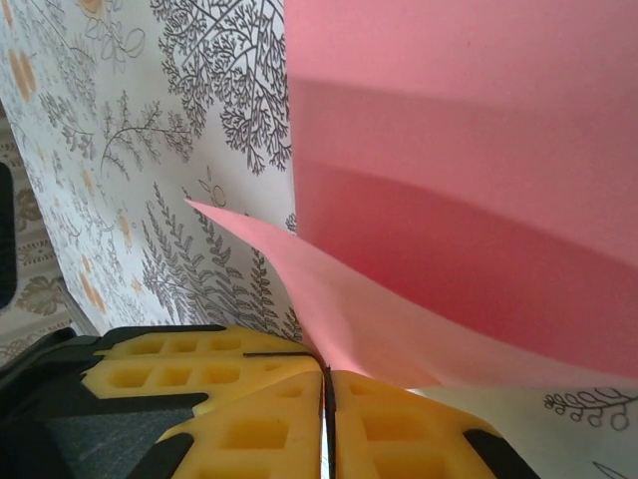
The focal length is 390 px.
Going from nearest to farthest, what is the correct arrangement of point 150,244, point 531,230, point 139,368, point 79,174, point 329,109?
point 531,230 < point 329,109 < point 139,368 < point 150,244 < point 79,174

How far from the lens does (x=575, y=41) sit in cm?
5.1

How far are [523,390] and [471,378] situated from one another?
1.0cm

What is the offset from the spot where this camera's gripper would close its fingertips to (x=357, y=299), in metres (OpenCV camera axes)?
(0.007, -0.021, 0.000)

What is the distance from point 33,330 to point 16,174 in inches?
9.57

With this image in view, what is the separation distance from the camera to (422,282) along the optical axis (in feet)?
0.267

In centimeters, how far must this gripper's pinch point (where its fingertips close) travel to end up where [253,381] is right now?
2.1

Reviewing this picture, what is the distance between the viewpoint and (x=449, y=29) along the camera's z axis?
0.061 metres

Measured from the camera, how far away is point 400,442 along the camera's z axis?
59 mm

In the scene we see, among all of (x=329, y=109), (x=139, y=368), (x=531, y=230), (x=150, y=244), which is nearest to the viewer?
(x=531, y=230)

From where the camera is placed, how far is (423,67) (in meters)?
0.066

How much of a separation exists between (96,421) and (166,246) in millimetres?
111

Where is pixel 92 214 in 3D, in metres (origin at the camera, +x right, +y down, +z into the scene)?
(-0.167, -0.018, 0.281)

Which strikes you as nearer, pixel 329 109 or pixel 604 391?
pixel 604 391

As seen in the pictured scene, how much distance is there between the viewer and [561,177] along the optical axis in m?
0.057

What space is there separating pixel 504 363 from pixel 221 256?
0.347ft

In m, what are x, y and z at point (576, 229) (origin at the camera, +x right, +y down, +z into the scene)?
(0.038, -0.002, 0.057)

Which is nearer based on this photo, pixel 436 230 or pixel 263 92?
pixel 436 230

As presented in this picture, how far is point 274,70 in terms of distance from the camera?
94 mm

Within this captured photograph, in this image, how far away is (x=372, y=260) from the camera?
0.294 feet

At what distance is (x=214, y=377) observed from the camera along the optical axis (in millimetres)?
108

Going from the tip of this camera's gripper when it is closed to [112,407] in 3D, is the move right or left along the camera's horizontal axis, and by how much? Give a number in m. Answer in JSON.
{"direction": "left", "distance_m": 0.049}

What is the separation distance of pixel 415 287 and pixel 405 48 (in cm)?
4.7

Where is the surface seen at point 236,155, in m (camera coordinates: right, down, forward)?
(-0.026, -0.025, 0.118)

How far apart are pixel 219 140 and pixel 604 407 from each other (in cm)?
11.4

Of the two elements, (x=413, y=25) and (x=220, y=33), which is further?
(x=220, y=33)

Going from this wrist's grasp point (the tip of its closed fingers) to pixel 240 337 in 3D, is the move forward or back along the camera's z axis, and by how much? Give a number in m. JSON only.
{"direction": "forward", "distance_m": 0.035}
